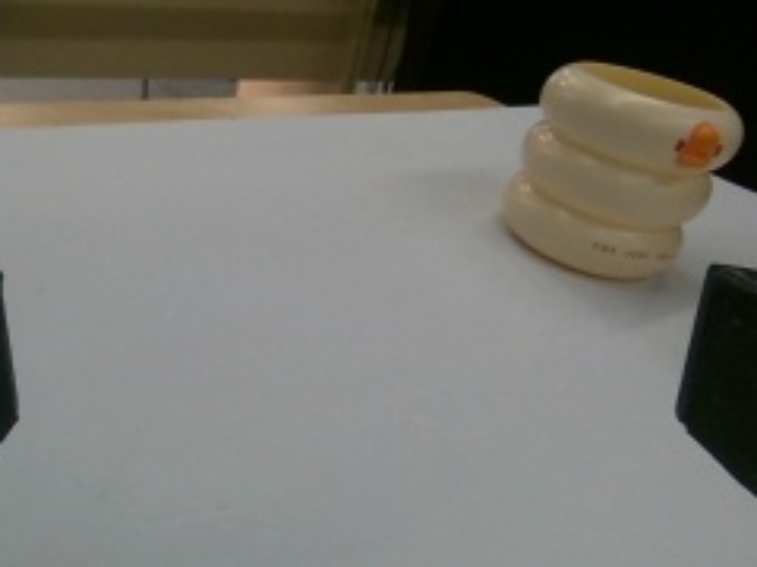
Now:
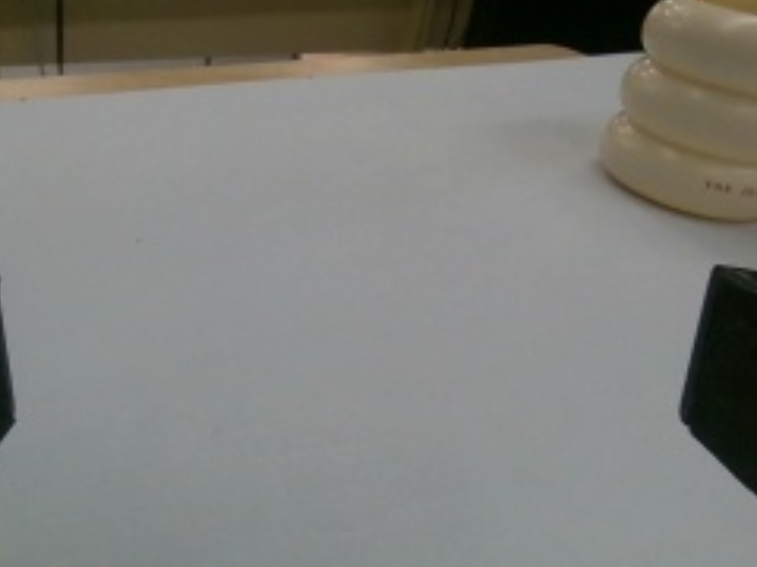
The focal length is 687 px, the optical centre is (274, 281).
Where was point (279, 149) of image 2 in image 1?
[196, 194]
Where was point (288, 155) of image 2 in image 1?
[205, 201]
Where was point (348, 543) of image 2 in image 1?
out of view
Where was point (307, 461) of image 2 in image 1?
[195, 523]
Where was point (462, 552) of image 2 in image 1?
out of view
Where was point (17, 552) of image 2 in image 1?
out of view
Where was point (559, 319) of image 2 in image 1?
[452, 376]
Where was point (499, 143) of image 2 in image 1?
[411, 194]
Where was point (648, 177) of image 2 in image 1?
[544, 236]
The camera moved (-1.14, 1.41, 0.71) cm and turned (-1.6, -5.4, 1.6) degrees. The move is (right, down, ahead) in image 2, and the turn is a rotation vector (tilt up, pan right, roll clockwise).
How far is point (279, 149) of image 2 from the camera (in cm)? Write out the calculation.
In image 1: (196, 194)
Lens distortion: small
With the camera's turn undone = (196, 194) rotated by (1.6, 5.4, -1.6) degrees = (258, 176)
Parallax in y = 176 - 149 = 27 px
Pixels from centre = 176 - 281 = -105 px
Depth = (focal length * move down - pixels from centre * move ahead) / parallax = (687 * 1.41 - (-105) * 0.71) / 27 = (968.67 - (-74.55)) / 27 = 1043.22 / 27 = 38.6 cm
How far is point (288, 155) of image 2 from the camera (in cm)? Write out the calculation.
In image 1: (205, 201)
Lens distortion: small
With the camera's turn undone = (205, 201) rotated by (1.6, 5.4, -1.6) degrees = (267, 183)
Parallax in y = 183 - 155 = 28 px
Pixels from centre = 183 - 281 = -98 px
Depth = (focal length * move down - pixels from centre * move ahead) / parallax = (687 * 1.41 - (-98) * 0.71) / 28 = (968.67 - (-69.58)) / 28 = 1038.25 / 28 = 37.1 cm
